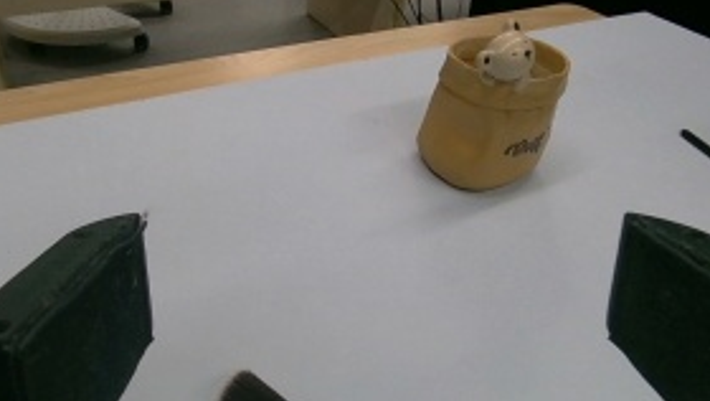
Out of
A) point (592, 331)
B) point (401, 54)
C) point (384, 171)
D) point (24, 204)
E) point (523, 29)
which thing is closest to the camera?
point (592, 331)

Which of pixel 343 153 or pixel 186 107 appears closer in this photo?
pixel 343 153

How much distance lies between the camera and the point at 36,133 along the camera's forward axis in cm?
36.6

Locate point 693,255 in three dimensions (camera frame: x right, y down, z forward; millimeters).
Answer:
(49, 8, 82)

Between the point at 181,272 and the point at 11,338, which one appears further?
the point at 181,272

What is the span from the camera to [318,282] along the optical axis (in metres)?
0.285

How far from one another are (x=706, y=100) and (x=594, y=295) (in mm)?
309

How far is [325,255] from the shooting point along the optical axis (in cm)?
30.1

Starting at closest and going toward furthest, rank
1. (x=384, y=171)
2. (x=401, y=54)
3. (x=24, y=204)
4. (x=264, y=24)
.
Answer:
1. (x=24, y=204)
2. (x=384, y=171)
3. (x=401, y=54)
4. (x=264, y=24)

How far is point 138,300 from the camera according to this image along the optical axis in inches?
3.53

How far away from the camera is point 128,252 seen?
3.35 inches

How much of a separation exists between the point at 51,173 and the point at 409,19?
1608 millimetres

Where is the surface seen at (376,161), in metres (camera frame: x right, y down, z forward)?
(0.014, -0.027, 0.379)

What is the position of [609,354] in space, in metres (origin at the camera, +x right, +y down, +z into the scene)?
(0.121, 0.073, 0.267)

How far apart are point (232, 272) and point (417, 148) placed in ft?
0.565

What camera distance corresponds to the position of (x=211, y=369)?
0.780 feet

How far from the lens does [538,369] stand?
25.7cm

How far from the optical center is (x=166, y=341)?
0.807 feet

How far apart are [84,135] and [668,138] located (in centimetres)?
43.6

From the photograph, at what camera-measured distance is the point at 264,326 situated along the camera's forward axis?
25.9 centimetres

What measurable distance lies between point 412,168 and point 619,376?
177 millimetres

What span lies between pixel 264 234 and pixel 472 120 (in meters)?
0.140

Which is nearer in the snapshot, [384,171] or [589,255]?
[589,255]
